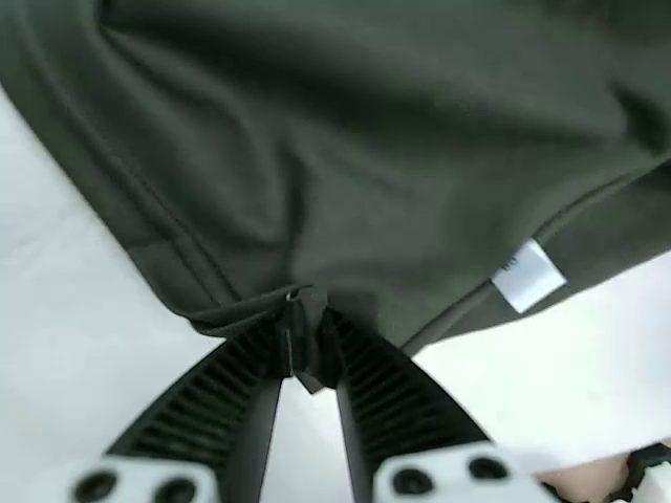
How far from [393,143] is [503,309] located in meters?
0.076

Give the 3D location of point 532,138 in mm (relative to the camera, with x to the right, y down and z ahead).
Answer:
(61, -35, 148)

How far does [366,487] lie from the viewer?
78 mm

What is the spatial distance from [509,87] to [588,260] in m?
0.069

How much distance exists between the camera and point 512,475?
0.073 m

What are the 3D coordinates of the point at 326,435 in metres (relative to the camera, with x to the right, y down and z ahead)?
(-0.004, 0.079, 0.206)

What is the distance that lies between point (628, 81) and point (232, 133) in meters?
0.120

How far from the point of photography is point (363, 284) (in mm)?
162

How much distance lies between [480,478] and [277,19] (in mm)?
120

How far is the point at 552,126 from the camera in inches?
5.70

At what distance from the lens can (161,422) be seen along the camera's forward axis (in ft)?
0.282

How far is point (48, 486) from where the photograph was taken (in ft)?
0.229

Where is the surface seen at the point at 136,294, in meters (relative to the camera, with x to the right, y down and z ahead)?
(-0.072, 0.016, 0.173)

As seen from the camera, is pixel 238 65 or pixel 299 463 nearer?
pixel 238 65

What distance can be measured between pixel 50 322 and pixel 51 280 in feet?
0.060

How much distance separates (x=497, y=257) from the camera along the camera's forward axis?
6.47 inches

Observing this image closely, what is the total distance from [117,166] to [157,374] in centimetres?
8.6

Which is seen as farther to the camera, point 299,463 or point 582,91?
point 299,463

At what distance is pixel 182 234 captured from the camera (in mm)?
159

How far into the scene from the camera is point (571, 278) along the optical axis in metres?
0.170

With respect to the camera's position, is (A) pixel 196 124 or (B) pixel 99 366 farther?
(B) pixel 99 366
